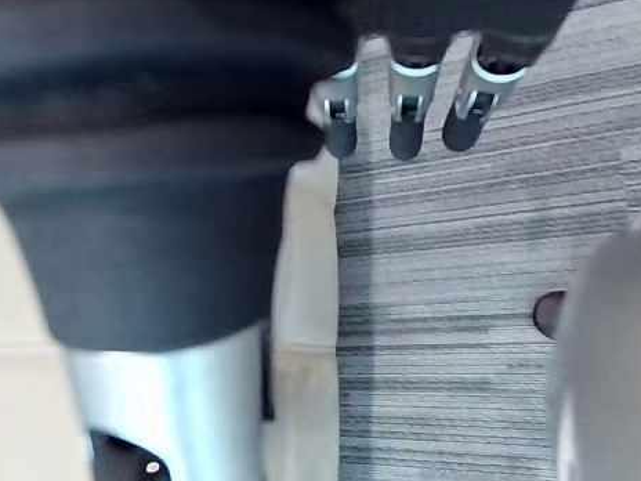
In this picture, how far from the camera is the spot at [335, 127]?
approx. 16.8 centimetres

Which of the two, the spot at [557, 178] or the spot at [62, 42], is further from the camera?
the spot at [557, 178]

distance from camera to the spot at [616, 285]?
approx. 7.9 centimetres

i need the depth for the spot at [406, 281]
approx. 56.3 centimetres

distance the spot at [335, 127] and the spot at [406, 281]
approx. 42.3 centimetres

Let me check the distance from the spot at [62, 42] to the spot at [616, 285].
approx. 9.6 centimetres

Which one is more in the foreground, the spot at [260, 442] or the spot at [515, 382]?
the spot at [260, 442]

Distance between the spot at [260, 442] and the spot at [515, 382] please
approx. 48.5 centimetres

